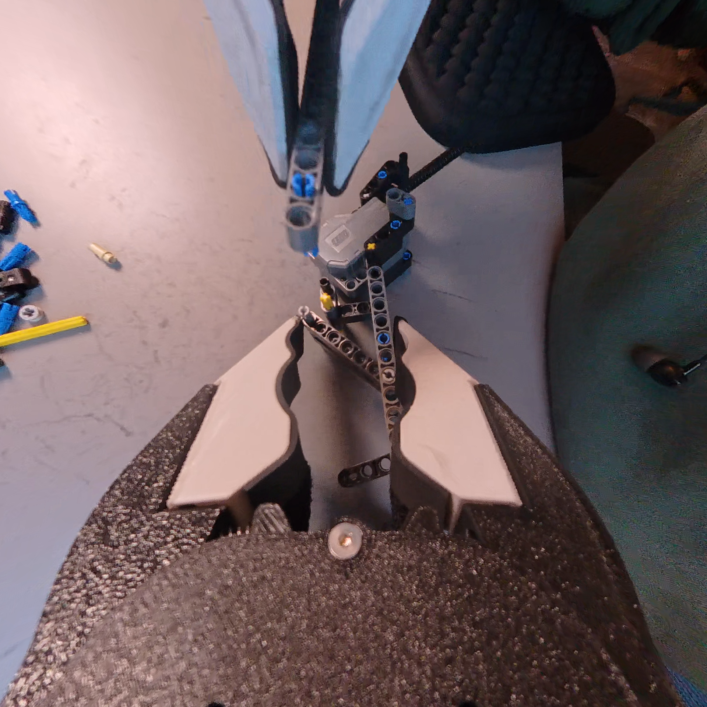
<question>Does the grey motor block at x=344, y=241 sit beyond the 3 in mark from the camera? (Y/N)</question>
<answer>Y.</answer>
<question>Does the black beam assembly at x=382, y=344 sit beyond the 7 in mark from the camera? (Y/N)</question>
<answer>N.</answer>
<question>Does the yellow axle at x=42, y=329 sit beyond the 10 in mark from the camera? (Y/N)</question>
<answer>N.</answer>
<question>Does the surface at x=433, y=287 sit beyond the 3.7 in mark from the camera? (Y/N)</question>
<answer>Y.</answer>
